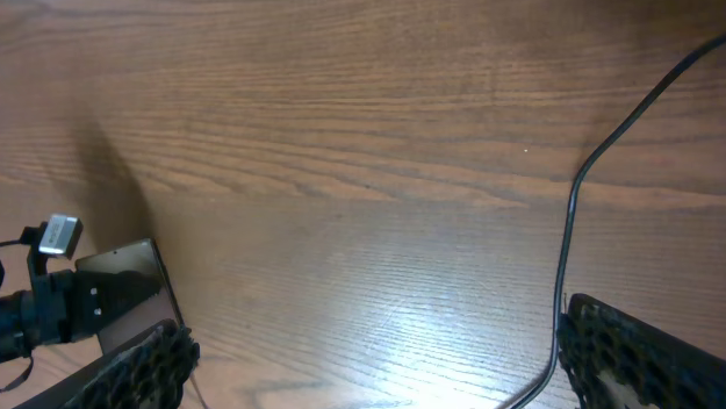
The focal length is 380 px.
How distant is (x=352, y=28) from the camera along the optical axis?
1.127 feet

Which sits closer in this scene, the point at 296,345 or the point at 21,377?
the point at 296,345

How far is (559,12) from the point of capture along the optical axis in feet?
0.923

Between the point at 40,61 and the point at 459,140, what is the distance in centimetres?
59.2

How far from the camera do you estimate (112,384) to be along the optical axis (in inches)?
2.83

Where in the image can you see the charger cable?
(568, 227)

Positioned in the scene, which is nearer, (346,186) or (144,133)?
(346,186)

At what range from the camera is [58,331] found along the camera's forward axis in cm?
34.8

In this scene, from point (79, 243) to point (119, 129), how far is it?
0.549ft

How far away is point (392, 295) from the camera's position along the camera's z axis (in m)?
0.339

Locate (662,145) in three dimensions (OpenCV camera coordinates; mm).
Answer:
(209, -41, 261)

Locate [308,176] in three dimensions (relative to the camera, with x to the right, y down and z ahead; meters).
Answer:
(-0.053, -0.028, 0.366)

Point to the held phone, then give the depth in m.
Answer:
(124, 284), 0.408 m

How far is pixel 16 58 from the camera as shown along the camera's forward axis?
54.1 centimetres

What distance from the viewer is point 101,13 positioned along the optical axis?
0.470m

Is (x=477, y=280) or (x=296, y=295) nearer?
(x=477, y=280)

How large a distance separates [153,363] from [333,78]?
309 millimetres

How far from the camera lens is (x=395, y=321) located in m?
0.339

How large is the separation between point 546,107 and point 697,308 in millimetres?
173
